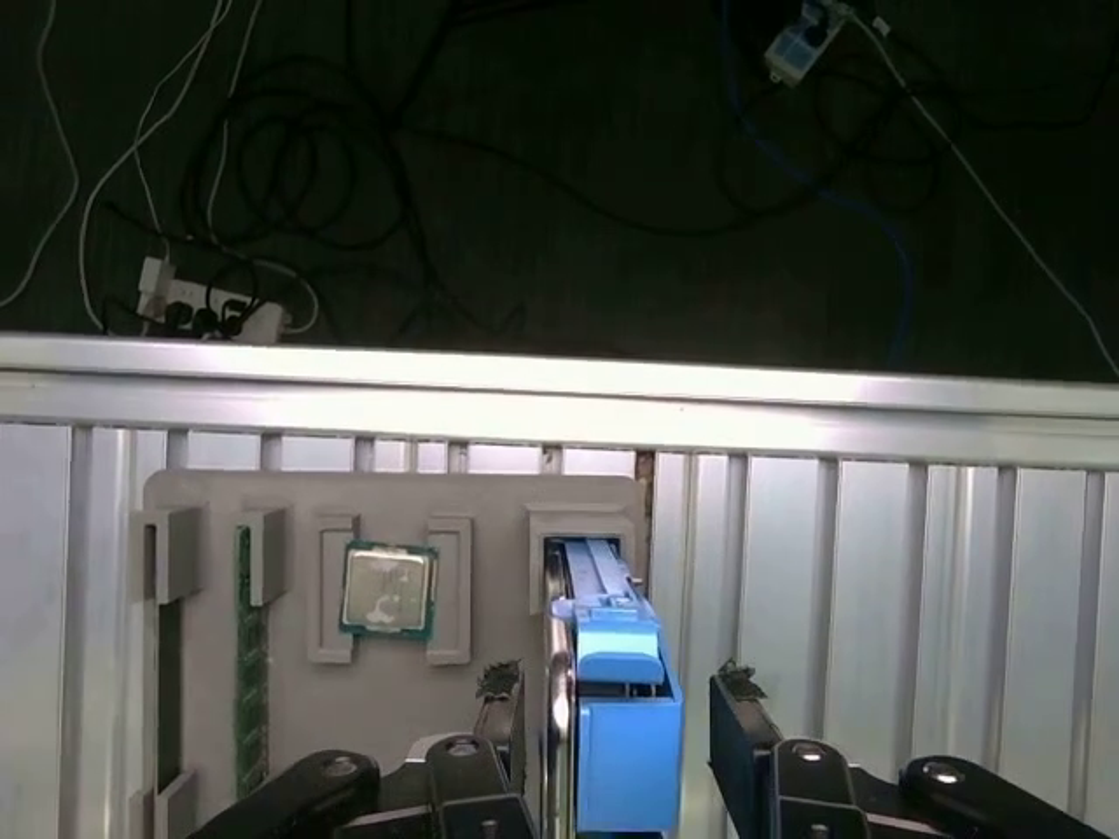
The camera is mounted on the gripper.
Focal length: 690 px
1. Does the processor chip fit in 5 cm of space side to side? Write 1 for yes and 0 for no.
1
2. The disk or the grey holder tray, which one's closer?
the disk
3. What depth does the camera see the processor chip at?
~27 cm
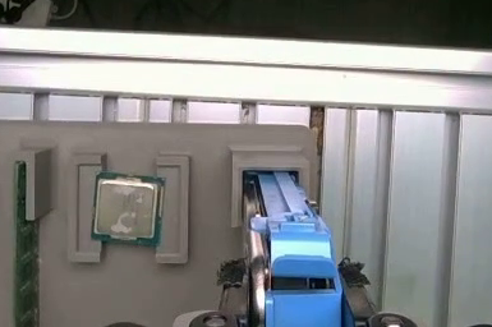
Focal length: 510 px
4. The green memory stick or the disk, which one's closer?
the disk
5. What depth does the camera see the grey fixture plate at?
~28 cm
